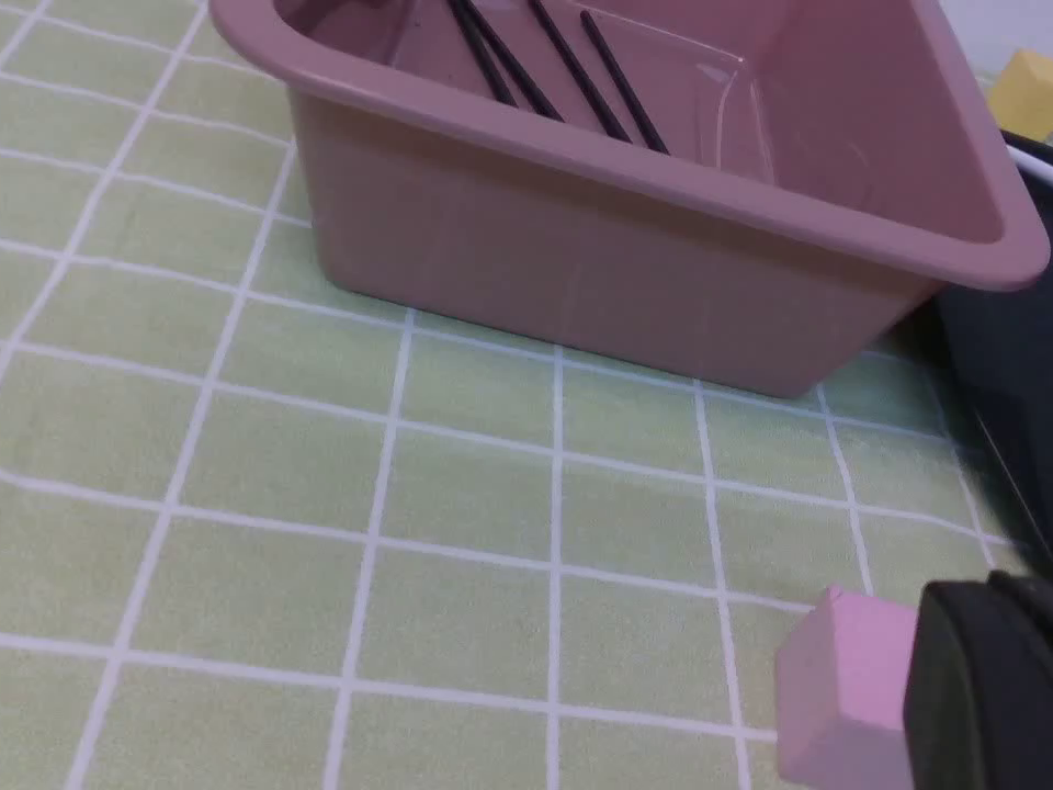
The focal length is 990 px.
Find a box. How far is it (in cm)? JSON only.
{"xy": [598, 252], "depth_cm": 27.5}
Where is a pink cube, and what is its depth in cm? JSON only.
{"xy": [838, 691], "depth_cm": 22.6}
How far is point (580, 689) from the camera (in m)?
0.240
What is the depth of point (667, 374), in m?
0.327
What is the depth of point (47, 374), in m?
0.252
